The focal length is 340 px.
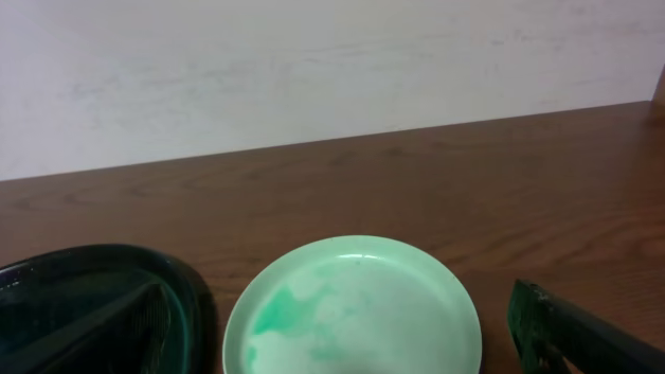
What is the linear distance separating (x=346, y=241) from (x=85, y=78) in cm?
52.9

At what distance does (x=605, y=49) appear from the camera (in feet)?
1.802

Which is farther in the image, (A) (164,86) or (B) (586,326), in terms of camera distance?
(A) (164,86)

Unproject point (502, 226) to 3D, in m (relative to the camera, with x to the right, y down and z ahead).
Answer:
(0.181, 0.042, 0.365)

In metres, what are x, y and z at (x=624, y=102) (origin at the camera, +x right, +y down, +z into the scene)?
(0.510, -0.148, 0.595)

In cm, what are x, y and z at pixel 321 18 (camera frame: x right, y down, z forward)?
(-1.7, -25.8, 52.3)

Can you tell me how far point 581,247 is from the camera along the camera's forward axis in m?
0.324

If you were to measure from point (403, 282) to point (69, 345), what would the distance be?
273 millimetres

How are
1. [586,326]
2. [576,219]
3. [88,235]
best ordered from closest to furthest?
[586,326] < [576,219] < [88,235]

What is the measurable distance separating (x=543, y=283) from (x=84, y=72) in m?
0.696

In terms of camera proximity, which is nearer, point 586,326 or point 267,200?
point 586,326

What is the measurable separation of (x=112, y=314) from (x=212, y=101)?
1.836ft

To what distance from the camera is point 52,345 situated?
0.202ft

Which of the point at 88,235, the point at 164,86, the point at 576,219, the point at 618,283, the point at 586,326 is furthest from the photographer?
the point at 164,86

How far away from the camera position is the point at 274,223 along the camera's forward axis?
1.400 feet

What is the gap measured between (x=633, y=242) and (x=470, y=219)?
14.4cm

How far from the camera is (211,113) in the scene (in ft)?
1.947

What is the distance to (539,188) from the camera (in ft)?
1.360

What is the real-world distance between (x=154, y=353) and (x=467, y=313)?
229 mm

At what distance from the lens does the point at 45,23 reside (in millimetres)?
516

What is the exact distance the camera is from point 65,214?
510mm

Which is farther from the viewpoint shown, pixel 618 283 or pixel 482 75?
pixel 482 75

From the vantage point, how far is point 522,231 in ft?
1.163
